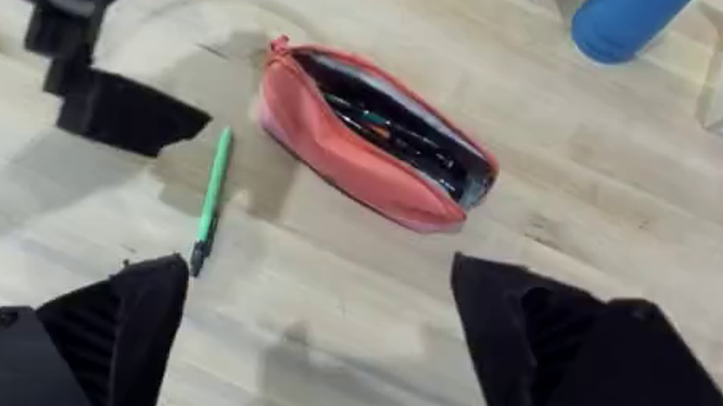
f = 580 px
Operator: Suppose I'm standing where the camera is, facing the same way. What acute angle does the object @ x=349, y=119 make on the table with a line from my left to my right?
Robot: 36°.
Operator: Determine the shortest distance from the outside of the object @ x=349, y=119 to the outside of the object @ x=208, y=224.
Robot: 3.0 centimetres.
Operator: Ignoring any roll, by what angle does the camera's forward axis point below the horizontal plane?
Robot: 75°.
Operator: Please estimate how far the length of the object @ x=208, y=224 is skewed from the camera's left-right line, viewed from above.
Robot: 80°.
